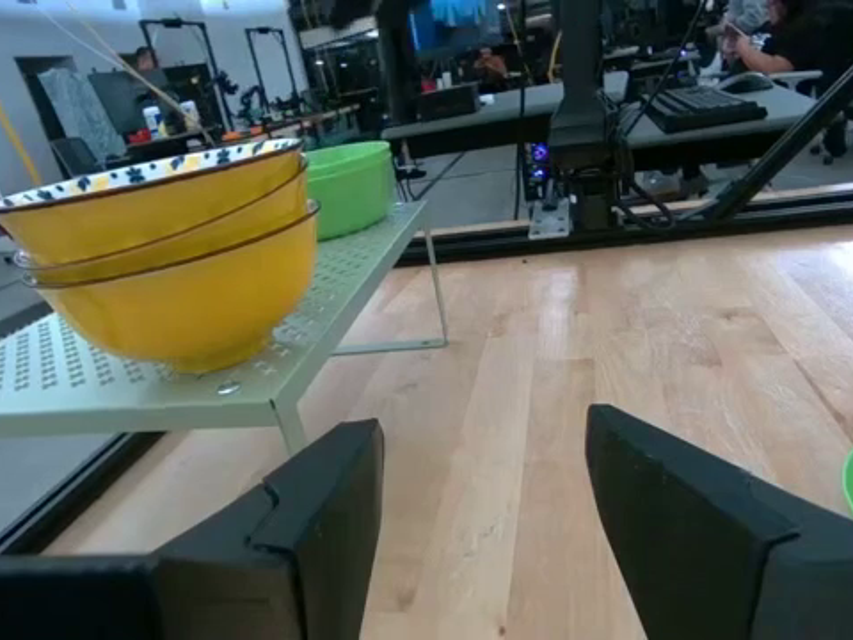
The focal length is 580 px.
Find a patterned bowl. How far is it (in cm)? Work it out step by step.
Location: (107, 212)
Edges: (13, 235), (299, 164)
Size in the image = √((299 - 13)² + (235 - 164)²) = 295 px
True size ≈ 10.0 cm
Depth = focal length × true size / size in the image = 580 × 10.0 / 295 = 19.7 cm
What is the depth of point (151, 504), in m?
0.403
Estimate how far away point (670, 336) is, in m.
0.481
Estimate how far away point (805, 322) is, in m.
0.461
